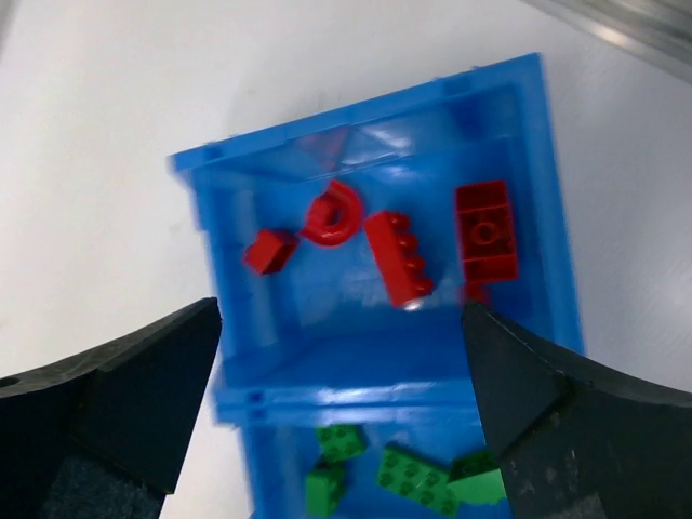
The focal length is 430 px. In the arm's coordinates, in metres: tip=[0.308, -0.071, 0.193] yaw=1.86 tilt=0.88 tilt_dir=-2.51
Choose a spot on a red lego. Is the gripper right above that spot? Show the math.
Red lego: at (400, 264)
Going straight down, the gripper lands at: (440, 271)
Error right in the picture ≈ -0.019 m
Error up in the picture ≈ 0.007 m
Picture right, in the arm's axes = (cos(yaw), sin(yaw)) = (cos(1.86), sin(1.86)) = (-0.285, 0.958)
Picture up, in the arm's axes = (-sin(yaw), cos(yaw)) = (-0.958, -0.285)
Move = error right * picture right + error up * picture up = -0.019 * (-0.285, 0.958) + 0.007 * (-0.958, -0.285) = (-0.001, -0.020) m
Target = tip + move = (0.308, -0.071) + (-0.001, -0.020) = (0.307, -0.091) m
Distance to move = sqrt((-0.001)^2 + (-0.020)^2) = 0.02002 m
Lined up (within 0.02 m)? 0.02002 >= 0.02, so no
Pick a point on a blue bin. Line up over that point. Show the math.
Blue bin: at (318, 350)
Going straight down, the gripper lands at: (440, 271)
Error right in the picture ≈ -0.077 m
Error up in the picture ≈ -0.056 m
Picture right, in the arm's axes = (cos(yaw), sin(yaw)) = (cos(1.86), sin(1.86)) = (-0.285, 0.958)
Picture up, in the arm's axes = (-sin(yaw), cos(yaw)) = (-0.958, -0.285)
Move = error right * picture right + error up * picture up = -0.077 * (-0.285, 0.958) + (-0.056) * (-0.958, -0.285) = (0.076, -0.058) m
Target = tip + move = (0.308, -0.071) + (0.076, -0.058) = (0.384, -0.129) m
Distance to move = sqrt(0.076^2 + (-0.058)^2) = 0.096 m
Lined up to begin with (within 0.02 m)? 0.096 >= 0.02, so no
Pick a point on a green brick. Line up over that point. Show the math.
Green brick: at (325, 487)
Going straight down, the gripper lands at: (440, 271)
Error right in the picture ≈ -0.077 m
Error up in the picture ≈ -0.164 m
Picture right, in the arm's axes = (cos(yaw), sin(yaw)) = (cos(1.86), sin(1.86)) = (-0.285, 0.958)
Picture up, in the arm's axes = (-sin(yaw), cos(yaw)) = (-0.958, -0.285)
Move = error right * picture right + error up * picture up = -0.077 * (-0.285, 0.958) + (-0.164) * (-0.958, -0.285) = (0.179, -0.027) m
Target = tip + move = (0.308, -0.071) + (0.179, -0.027) = (0.487, -0.098) m
Distance to move = sqrt(0.179^2 + (-0.027)^2) = 0.181 m
Lined up to begin with (within 0.02 m)? 0.181 >= 0.02, so no
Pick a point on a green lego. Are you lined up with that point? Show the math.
Green lego: at (342, 442)
Going straight down, the gripper lands at: (440, 271)
Error right in the picture ≈ -0.072 m
Error up in the picture ≈ -0.137 m
Picture right, in the arm's axes = (cos(yaw), sin(yaw)) = (cos(1.86), sin(1.86)) = (-0.285, 0.958)
Picture up, in the arm's axes = (-sin(yaw), cos(yaw)) = (-0.958, -0.285)
Move = error right * picture right + error up * picture up = -0.072 * (-0.285, 0.958) + (-0.137) * (-0.958, -0.285) = (0.152, -0.030) m
Target = tip + move = (0.308, -0.071) + (0.152, -0.030) = (0.460, -0.101) m
Distance to move = sqrt(0.152^2 + (-0.030)^2) = 0.155 m
Lined up (within 0.02 m)? 0.155 >= 0.02, so no
